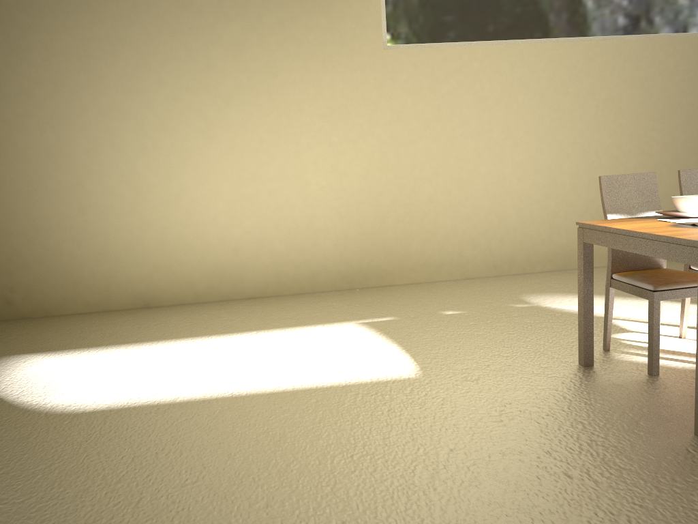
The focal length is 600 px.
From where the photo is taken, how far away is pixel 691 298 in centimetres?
464

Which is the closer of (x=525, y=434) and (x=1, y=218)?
(x=525, y=434)

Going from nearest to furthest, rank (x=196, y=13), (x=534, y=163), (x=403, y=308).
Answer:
(x=403, y=308) < (x=196, y=13) < (x=534, y=163)

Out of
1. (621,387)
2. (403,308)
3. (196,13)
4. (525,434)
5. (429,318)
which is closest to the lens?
(525,434)

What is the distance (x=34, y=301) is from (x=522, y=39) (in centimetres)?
516

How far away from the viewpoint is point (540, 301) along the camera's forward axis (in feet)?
15.9

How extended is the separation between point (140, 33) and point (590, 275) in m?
4.24

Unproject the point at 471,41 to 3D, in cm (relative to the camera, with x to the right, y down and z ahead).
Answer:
(116, -209, 573)

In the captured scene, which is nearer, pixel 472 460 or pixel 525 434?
pixel 472 460

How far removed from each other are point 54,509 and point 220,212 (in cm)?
362

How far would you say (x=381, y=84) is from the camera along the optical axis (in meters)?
5.58

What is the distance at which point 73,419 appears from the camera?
303 centimetres

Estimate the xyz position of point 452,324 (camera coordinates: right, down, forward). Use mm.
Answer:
(742, 448, 4344)

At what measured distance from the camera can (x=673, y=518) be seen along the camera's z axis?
1902mm

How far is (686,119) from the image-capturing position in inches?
237

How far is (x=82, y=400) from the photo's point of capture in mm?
3299

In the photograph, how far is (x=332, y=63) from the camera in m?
5.50

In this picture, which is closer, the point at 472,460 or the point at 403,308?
the point at 472,460

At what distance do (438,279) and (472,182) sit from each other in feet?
3.25

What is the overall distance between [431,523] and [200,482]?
36.1 inches

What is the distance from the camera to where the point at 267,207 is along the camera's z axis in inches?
221

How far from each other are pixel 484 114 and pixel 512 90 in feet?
1.16

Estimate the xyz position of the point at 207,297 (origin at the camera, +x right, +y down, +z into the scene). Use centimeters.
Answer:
(-132, 33, 565)
